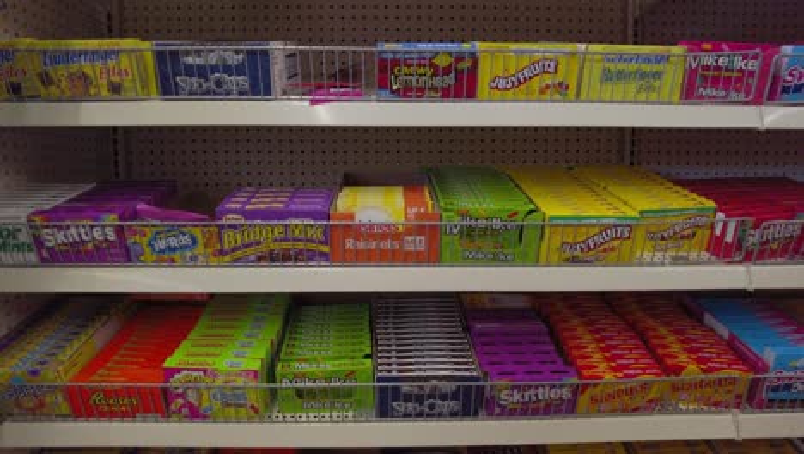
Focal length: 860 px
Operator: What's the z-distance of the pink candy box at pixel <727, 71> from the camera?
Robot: 4.5ft
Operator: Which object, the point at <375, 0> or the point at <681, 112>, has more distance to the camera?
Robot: the point at <375, 0>
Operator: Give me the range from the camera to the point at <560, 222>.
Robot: 4.5ft
